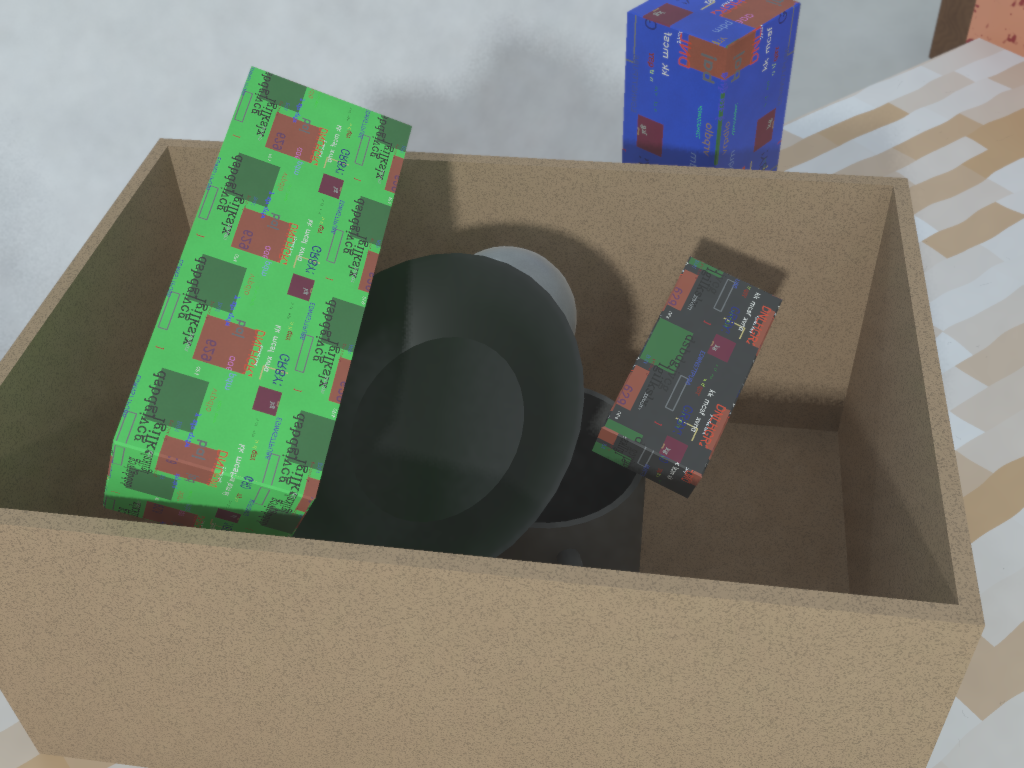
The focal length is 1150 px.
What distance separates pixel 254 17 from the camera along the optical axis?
3.198 feet

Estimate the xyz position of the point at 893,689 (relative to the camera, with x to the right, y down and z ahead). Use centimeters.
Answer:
(13.2, 10.5, 39.7)

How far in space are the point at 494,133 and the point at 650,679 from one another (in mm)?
873

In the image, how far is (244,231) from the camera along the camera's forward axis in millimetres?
447

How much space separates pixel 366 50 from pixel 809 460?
2.026 ft

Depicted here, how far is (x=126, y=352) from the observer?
0.57m

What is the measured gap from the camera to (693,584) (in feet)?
1.25

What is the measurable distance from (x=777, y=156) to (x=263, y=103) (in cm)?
33.9

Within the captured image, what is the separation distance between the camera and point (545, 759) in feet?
1.53

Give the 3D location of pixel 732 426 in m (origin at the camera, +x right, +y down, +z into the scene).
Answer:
(0.128, 0.025, 0.668)

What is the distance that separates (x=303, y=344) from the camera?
0.43m

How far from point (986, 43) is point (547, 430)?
2.434 feet

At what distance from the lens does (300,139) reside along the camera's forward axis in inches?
18.73

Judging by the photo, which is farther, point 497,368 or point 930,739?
point 497,368

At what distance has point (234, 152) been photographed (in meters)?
0.46

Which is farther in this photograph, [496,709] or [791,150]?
[791,150]

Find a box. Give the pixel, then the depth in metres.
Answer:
(260, 316), 0.433 metres

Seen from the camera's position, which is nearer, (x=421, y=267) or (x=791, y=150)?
(x=421, y=267)
